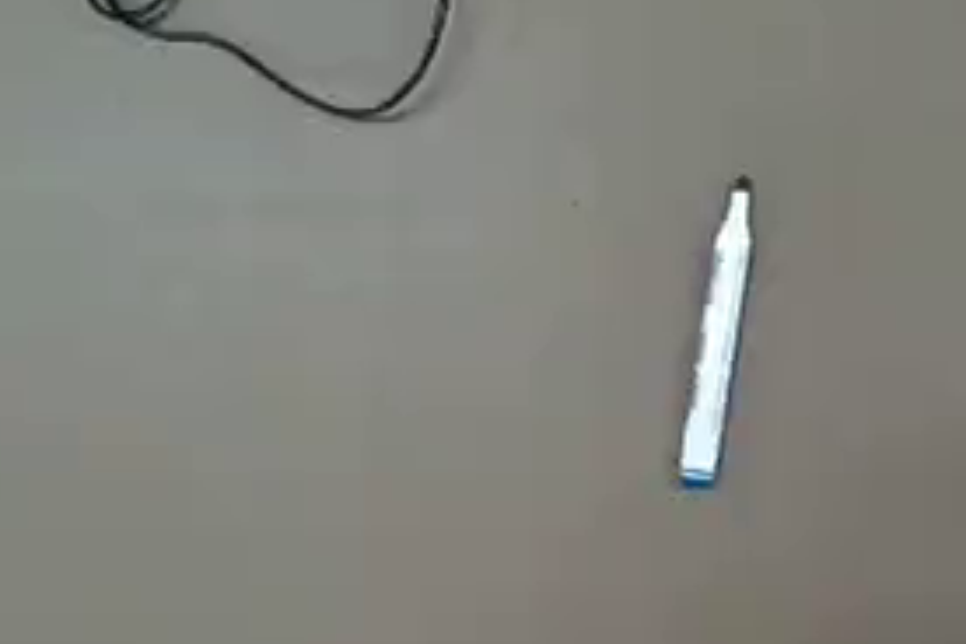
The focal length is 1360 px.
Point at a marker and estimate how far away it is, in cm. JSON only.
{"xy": [733, 243], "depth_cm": 59.1}
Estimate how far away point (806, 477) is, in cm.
61.0
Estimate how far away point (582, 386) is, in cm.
60.9
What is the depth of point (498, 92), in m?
0.594
